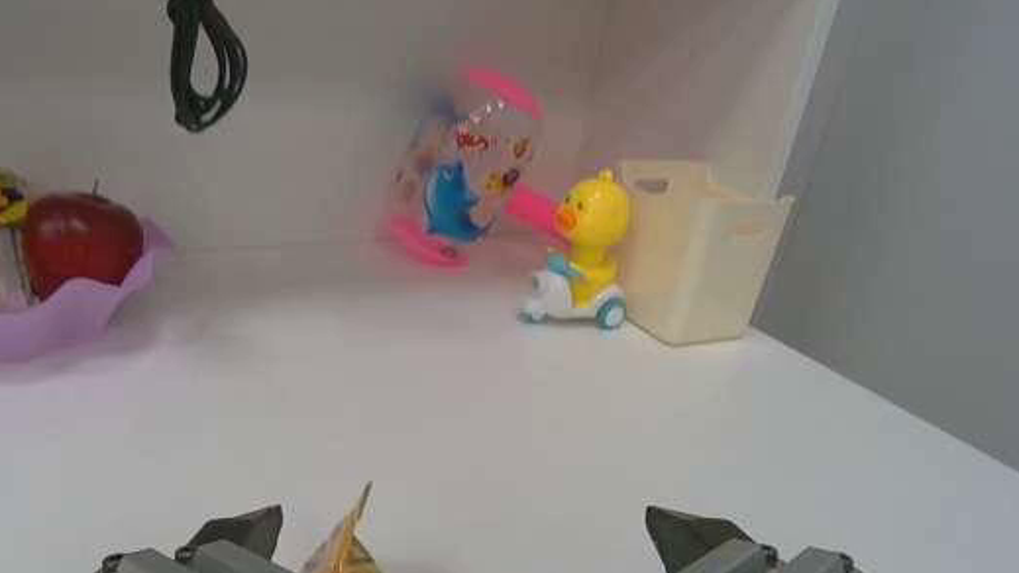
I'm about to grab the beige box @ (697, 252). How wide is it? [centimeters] 11.6cm
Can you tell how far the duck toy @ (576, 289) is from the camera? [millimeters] 617mm
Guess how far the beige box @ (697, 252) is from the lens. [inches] 22.8in
